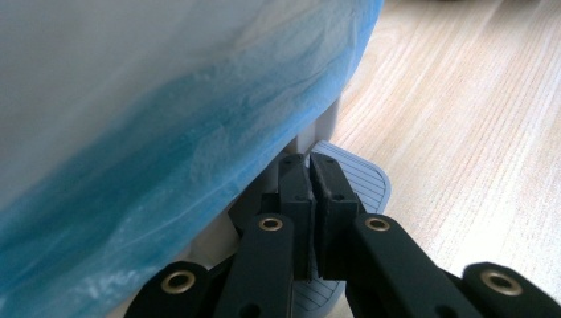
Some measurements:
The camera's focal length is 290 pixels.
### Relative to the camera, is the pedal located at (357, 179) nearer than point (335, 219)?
no

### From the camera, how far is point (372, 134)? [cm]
14.6 cm.

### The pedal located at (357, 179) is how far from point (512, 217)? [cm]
They're about 6.2 cm apart.

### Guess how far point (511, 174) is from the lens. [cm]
I'd say 12.5 cm.

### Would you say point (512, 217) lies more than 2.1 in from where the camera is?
yes

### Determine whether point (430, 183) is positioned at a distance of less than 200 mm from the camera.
yes

